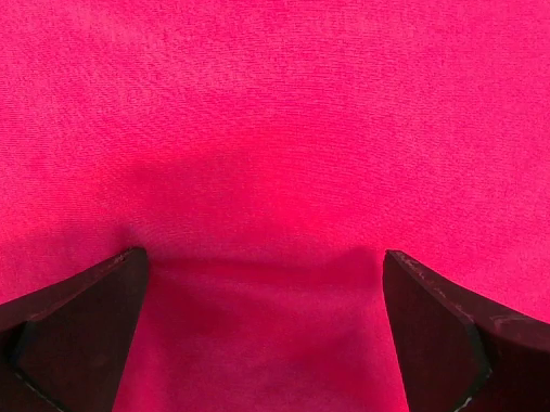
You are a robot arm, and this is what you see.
| depth to the spot at (482, 55) | 0.16 metres. |
| depth at the spot at (149, 156) | 0.14 metres. |
| the spot at (224, 250) depth | 0.15 metres. |
| camera depth of the spot at (290, 373) | 0.16 metres. |
| the spot at (45, 409) z-depth | 0.09 metres. |
| real distance the spot at (149, 156) to the spot at (483, 41) | 0.13 metres. |
| 3D distance between the spot at (482, 55) and the spot at (45, 409) | 0.18 metres. |
| camera-to-spot at (483, 41) distance | 0.16 metres. |
